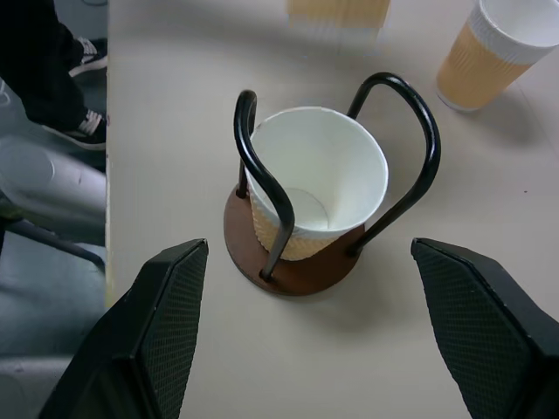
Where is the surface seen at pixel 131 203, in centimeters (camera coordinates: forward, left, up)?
(26.2, 11.0, 0.4)

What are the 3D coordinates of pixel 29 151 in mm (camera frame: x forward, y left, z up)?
(382, 276, 65)

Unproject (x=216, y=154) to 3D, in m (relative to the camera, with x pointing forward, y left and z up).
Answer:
(0.286, 0.049, 0.045)

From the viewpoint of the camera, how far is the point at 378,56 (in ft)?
1.13

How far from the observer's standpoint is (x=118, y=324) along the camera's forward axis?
0.207 ft

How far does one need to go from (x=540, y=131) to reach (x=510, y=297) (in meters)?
0.36

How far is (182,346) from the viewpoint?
0.256 ft

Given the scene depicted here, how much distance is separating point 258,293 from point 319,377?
7.0 centimetres

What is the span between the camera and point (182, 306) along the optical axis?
0.08 m

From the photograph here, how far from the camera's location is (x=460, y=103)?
328 mm

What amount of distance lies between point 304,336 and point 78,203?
0.32 m

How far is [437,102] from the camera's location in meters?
0.34

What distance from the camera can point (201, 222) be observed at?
10.37 inches

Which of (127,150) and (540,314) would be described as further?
(127,150)

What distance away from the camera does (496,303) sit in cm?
6.7

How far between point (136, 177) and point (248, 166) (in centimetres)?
15.9

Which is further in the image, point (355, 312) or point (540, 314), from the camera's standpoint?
point (355, 312)

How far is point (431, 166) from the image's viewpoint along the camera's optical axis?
0.16 meters

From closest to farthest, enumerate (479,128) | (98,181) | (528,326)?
(528,326)
(479,128)
(98,181)

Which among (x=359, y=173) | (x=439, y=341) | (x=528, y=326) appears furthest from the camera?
(x=359, y=173)

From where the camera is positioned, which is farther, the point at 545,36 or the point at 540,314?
the point at 545,36

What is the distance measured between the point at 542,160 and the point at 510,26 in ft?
0.43

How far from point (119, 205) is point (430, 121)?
0.22 metres
